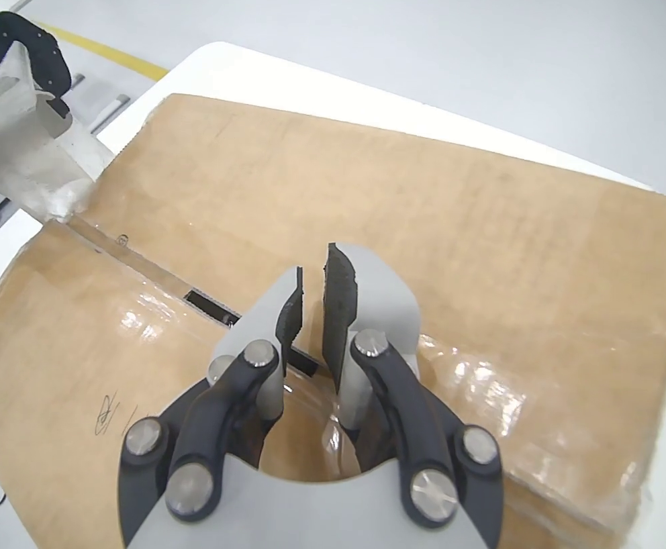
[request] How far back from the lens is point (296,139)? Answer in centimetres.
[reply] 17.5cm
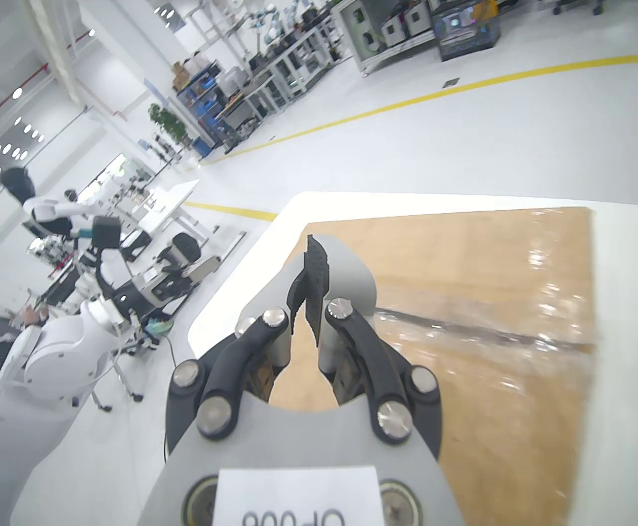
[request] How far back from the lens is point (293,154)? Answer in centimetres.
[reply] 287.8cm
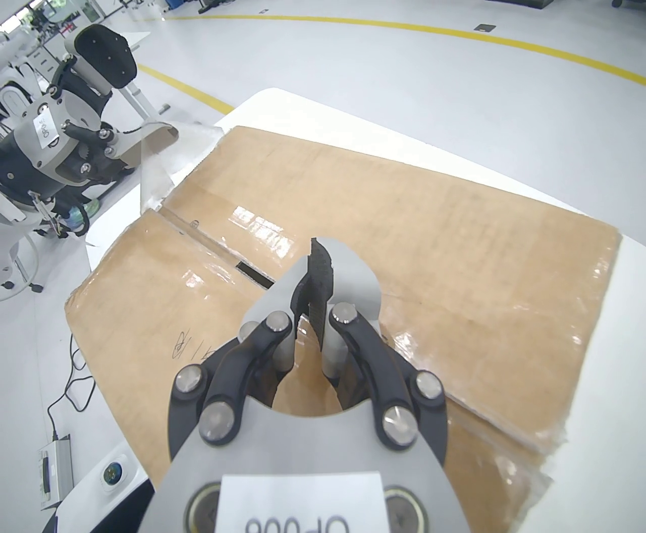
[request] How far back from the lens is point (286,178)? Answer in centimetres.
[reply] 19.2cm
